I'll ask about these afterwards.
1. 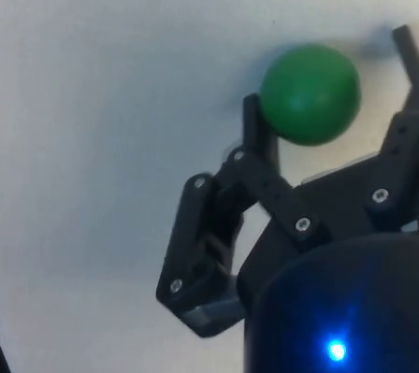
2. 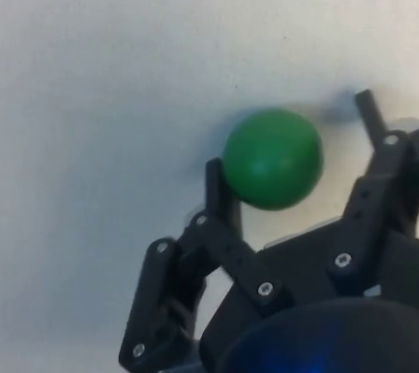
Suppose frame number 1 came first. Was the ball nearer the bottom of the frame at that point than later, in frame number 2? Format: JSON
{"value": "no"}

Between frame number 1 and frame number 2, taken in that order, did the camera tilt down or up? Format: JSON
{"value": "up"}

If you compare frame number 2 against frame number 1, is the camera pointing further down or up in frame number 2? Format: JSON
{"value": "up"}

